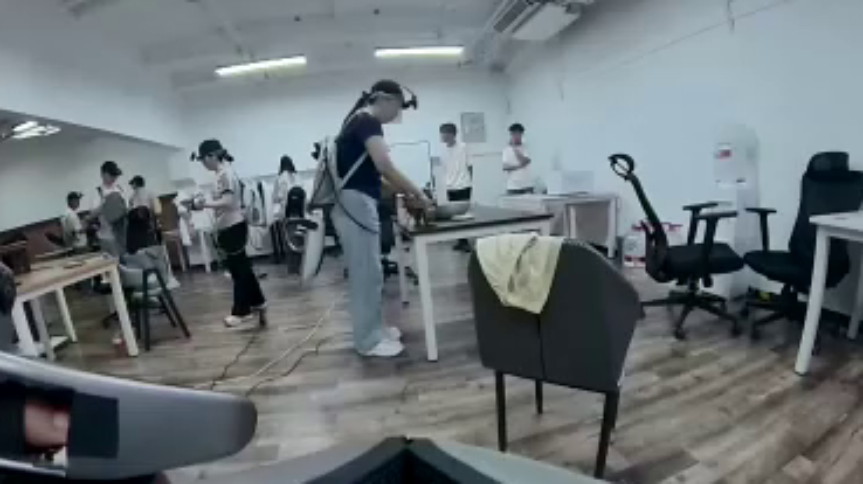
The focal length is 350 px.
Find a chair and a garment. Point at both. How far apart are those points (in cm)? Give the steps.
Chair: at (555, 316), depth ≈ 76.6 cm
Garment: at (522, 267), depth ≈ 73.4 cm
Difference in the image plane ≈ 14.3 cm
Depth difference = 76.6 − 73.4 = 3.2 cm
Distance = √(difference in the image plane² + depth difference²) = √(14.3² + 3.2²) = 14.7 cm
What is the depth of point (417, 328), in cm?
235.6
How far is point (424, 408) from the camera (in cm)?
146.5
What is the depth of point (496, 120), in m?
5.773
